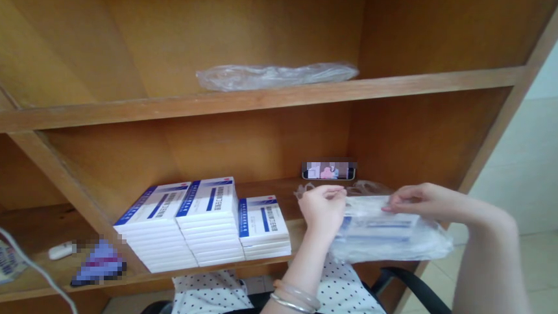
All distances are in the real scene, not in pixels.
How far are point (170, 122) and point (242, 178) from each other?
11.29 inches

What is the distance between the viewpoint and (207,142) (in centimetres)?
59.8

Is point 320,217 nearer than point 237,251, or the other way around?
point 320,217

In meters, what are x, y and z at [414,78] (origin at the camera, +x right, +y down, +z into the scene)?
(0.140, -0.105, 0.248)

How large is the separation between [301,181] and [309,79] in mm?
418

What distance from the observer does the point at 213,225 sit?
28.6cm

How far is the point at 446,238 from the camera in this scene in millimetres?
364

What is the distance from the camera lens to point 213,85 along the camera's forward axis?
325 mm

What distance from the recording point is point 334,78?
33.7cm

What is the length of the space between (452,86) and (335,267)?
1.585 feet

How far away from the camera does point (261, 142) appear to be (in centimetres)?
62.9

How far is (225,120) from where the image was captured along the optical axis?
1.943 feet

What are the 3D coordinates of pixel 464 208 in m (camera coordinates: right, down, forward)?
(0.220, 0.083, 0.259)

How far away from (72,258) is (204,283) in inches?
10.67

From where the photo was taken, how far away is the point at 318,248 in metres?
0.27

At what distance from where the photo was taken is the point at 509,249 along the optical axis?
0.23m

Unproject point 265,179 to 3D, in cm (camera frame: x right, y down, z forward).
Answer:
(-4.3, 9.6, 67.2)

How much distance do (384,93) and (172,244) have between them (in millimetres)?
379

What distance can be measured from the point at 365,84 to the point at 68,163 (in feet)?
1.11
